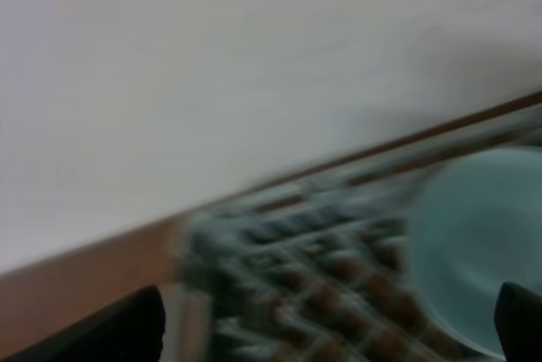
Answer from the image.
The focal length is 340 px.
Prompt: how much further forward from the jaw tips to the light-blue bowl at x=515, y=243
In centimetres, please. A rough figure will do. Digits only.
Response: 18

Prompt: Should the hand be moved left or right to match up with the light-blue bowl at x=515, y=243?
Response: right

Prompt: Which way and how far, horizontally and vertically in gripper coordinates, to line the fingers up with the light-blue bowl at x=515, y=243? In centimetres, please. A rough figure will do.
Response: right by 17; down by 9

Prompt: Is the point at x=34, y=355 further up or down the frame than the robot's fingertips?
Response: down

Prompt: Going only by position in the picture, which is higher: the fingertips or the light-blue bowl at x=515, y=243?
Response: the light-blue bowl at x=515, y=243

